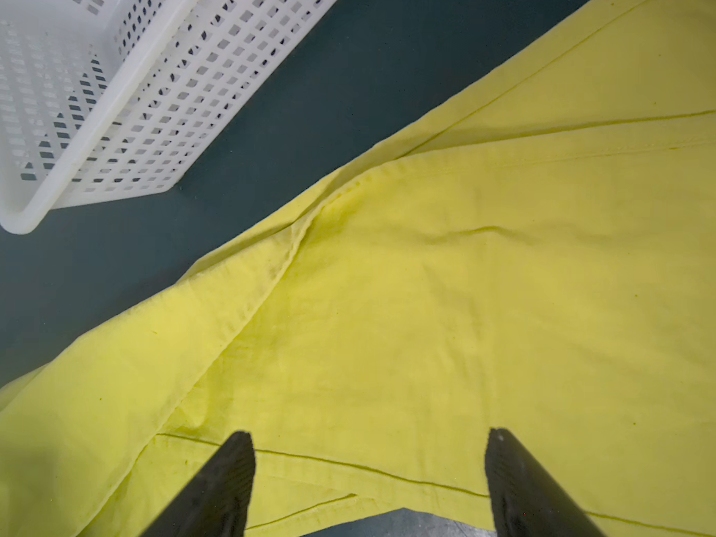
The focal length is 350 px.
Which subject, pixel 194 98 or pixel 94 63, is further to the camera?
pixel 94 63

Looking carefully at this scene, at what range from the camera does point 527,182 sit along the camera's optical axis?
0.183m

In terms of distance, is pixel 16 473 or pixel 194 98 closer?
pixel 194 98

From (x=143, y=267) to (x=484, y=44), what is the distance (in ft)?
1.104

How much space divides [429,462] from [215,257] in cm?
21.3

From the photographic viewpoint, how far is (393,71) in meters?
0.219

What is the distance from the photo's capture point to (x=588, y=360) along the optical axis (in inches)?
6.73

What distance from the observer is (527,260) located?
7.19 inches

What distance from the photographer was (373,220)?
22.2 centimetres

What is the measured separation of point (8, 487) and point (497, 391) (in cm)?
48.4

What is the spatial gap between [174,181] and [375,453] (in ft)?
0.877

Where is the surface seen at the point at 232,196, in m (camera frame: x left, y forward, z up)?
(0.103, 0.284, 0.056)

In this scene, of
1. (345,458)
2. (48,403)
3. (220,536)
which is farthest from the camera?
(48,403)

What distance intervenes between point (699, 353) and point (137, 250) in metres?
0.416

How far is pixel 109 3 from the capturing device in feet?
1.106

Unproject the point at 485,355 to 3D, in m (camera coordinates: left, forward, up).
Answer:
(-0.071, 0.193, -0.044)

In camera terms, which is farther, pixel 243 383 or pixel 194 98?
pixel 243 383

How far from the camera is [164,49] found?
0.187 meters

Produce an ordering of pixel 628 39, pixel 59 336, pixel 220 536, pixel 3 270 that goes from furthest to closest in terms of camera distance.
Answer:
pixel 3 270 → pixel 59 336 → pixel 628 39 → pixel 220 536

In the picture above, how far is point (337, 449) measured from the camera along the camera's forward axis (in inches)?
9.22

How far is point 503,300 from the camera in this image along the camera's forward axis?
0.617ft

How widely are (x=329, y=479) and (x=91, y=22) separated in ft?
1.463

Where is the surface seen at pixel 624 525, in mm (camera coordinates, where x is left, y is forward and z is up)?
(-125, 166, -113)
